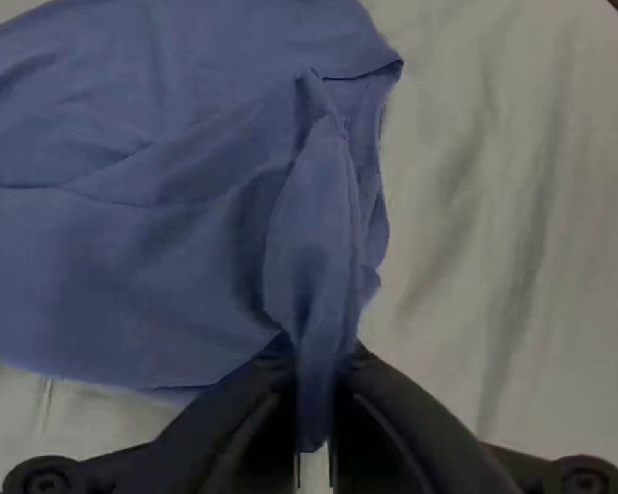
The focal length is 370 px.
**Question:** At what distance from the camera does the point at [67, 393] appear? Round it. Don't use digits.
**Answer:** sixteen centimetres

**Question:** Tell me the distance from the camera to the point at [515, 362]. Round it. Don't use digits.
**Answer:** sixteen centimetres

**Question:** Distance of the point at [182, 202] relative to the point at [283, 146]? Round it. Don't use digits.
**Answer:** seven centimetres

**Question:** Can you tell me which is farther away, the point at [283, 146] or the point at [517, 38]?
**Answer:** the point at [517, 38]

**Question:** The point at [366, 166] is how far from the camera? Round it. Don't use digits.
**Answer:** twenty centimetres

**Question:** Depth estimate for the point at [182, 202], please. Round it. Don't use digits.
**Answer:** twenty centimetres

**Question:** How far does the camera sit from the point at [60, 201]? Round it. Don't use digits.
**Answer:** twenty centimetres

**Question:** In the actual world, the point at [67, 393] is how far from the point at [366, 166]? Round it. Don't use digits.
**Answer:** twenty-one centimetres

